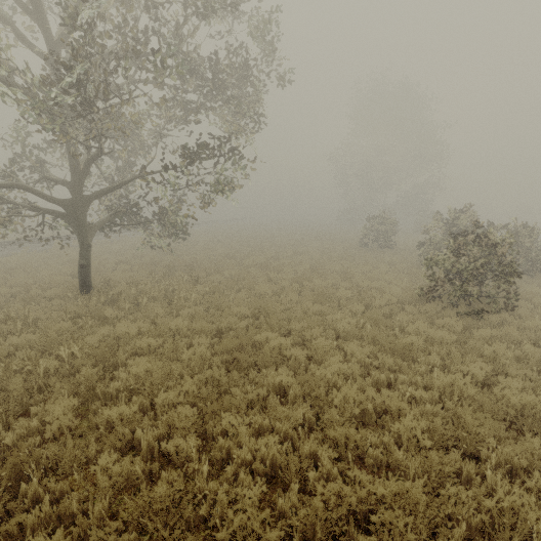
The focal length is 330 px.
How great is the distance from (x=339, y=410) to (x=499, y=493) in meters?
2.51

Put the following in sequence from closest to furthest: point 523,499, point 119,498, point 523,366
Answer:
point 523,499 → point 119,498 → point 523,366

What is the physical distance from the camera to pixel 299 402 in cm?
589

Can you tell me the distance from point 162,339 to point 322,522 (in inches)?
219

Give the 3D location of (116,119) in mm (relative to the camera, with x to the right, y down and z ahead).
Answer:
(-3694, -3601, 8116)

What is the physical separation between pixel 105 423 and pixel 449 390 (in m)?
6.17

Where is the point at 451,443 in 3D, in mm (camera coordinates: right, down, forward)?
(2764, 2644, 4840)

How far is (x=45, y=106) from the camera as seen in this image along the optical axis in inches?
332

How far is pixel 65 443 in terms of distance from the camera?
464 centimetres

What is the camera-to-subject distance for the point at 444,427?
210 inches

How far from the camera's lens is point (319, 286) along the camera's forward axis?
1442 centimetres

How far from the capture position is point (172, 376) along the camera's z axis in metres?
6.88

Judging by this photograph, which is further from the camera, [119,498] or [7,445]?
[7,445]

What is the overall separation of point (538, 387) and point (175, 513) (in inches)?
257

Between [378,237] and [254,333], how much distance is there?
18001mm

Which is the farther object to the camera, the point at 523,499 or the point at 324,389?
the point at 324,389

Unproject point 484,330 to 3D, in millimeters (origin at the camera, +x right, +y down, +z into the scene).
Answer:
(5532, 1567, 8342)

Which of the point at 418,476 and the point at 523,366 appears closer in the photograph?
the point at 418,476

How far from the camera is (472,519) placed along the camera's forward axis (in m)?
3.59

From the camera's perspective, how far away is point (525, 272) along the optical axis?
15553mm

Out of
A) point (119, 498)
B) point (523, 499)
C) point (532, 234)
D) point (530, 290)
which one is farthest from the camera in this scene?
point (532, 234)

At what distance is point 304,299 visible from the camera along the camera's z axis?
12153mm
